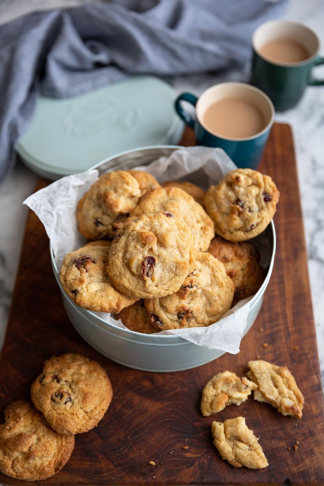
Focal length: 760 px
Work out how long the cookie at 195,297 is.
Around 8.0 cm, longest side.

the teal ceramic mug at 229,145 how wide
Somewhere near 7.8 cm.

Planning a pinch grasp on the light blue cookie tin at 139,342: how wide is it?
That'd be about 21.0 cm.

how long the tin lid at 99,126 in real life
My estimate is 19.7 cm.

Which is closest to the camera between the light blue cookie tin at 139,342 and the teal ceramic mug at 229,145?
The light blue cookie tin is nearer.

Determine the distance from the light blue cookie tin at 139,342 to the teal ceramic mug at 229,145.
About 25.6 cm.

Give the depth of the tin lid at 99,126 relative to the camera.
About 91.5 cm.

